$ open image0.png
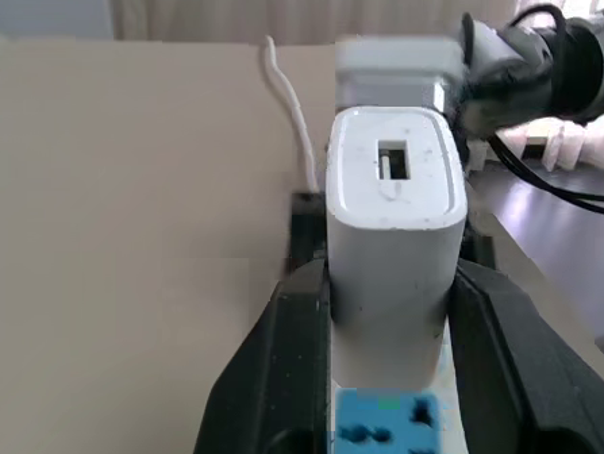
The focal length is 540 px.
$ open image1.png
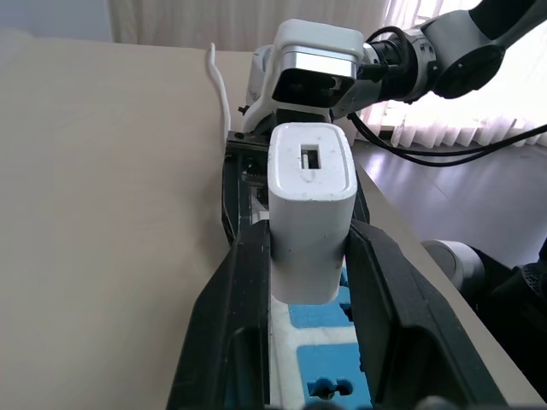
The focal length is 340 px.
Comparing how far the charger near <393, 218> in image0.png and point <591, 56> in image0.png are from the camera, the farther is point <591, 56> in image0.png.
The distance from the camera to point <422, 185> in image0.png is 8.8 cm.
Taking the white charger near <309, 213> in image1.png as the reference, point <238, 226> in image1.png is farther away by 8.5 cm.
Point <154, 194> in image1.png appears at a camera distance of 22.1 cm.
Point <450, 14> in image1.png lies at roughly 28.0 cm from the camera.
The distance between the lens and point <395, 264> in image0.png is 8.6 cm.
